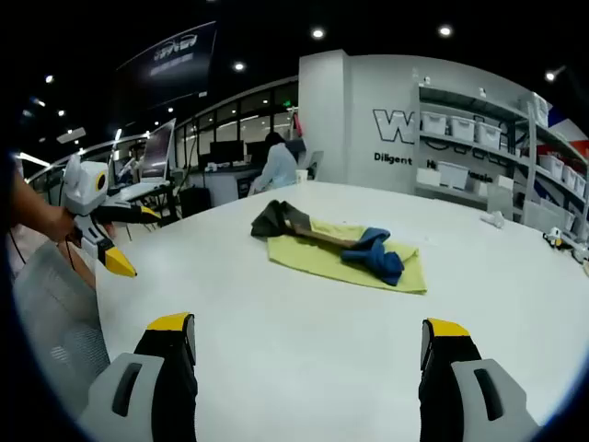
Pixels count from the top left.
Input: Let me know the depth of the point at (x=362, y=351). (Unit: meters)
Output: around 0.175 meters
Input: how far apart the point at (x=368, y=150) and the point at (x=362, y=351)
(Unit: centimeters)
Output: around 269.0 centimeters
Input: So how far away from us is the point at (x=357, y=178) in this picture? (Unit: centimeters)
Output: around 264.0 centimeters
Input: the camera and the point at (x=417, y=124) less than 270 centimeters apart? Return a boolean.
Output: true
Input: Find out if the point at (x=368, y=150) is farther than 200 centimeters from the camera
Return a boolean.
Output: true
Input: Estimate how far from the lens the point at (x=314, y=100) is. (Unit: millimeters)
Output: around 2302 millimeters
